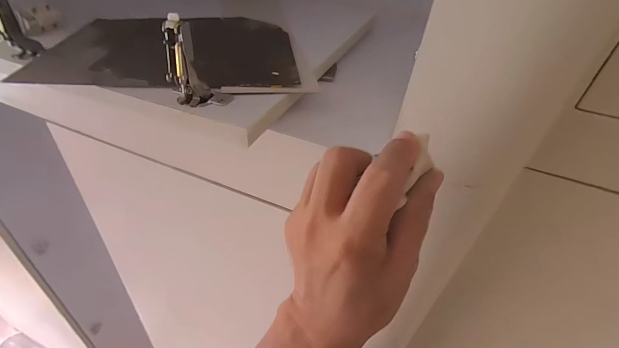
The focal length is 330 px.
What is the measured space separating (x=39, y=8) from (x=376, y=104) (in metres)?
0.455

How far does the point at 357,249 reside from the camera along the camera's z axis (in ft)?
0.607

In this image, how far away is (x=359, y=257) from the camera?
0.614 feet

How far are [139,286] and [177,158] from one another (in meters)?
0.455

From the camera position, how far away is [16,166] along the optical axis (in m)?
0.978

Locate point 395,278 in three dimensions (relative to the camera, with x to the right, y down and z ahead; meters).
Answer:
(0.055, 0.067, 0.210)

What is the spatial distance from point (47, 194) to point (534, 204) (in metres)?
1.710

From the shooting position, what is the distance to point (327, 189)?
20.2 centimetres

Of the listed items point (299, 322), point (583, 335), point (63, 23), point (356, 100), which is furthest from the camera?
point (583, 335)

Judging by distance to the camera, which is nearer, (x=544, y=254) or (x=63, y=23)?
(x=63, y=23)

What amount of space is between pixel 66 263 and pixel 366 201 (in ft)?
4.788

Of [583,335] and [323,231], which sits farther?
[583,335]

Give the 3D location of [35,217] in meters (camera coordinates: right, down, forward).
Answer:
(-0.923, 0.148, 1.066)

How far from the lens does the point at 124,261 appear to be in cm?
70.1

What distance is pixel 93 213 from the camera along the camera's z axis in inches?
24.05

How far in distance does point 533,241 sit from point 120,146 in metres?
1.325

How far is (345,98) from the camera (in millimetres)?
386

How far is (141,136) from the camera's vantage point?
1.432 ft

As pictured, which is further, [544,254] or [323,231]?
[544,254]

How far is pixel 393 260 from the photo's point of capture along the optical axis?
20.9cm

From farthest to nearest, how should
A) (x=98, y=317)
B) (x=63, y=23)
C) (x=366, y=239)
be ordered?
(x=98, y=317) > (x=63, y=23) > (x=366, y=239)

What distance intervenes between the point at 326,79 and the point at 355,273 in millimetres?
294

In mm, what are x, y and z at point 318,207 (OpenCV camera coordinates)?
(6, 20, 201)
